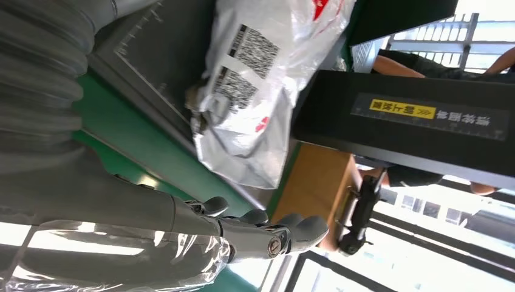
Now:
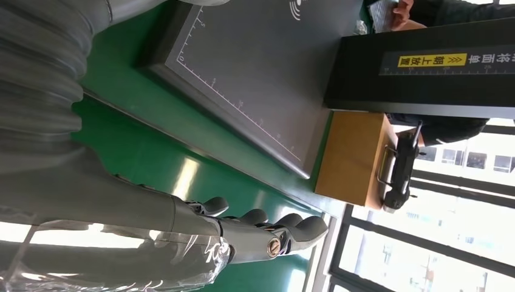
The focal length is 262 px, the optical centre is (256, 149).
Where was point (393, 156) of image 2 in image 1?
[355, 198]
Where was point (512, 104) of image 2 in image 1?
[473, 166]
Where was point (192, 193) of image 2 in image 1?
hidden
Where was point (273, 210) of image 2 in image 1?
hidden
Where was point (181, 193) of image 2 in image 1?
hidden
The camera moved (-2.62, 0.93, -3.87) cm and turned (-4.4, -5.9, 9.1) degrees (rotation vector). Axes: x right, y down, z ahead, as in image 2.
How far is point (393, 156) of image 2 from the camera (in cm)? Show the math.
Match in image 1: (355, 198)
Lens distortion: small
Corrected for the turn = (355, 198) rotated by (4.4, 5.9, -9.1) degrees = (391, 160)
Disparity in y = 160 - 156 = 4 px, too small to triangulate
Depth ≈ 65.2 cm
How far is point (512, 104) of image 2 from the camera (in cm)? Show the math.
Match in image 1: (473, 166)
Lens distortion: small
Corrected for the turn = (473, 166) rotated by (4.4, 5.9, -9.1) degrees = (522, 106)
Disparity in x = 522 - 512 = 10 px
Pixels from centre = 522 - 256 = 266 px
Depth = (focal length * move right - pixels from centre * move ahead) / disparity = (262 * (-2.62) - 266 * (-3.87)) / 10 = (-686.44 - (-1029.42)) / 10 = 342.98 / 10 = 34.3 cm
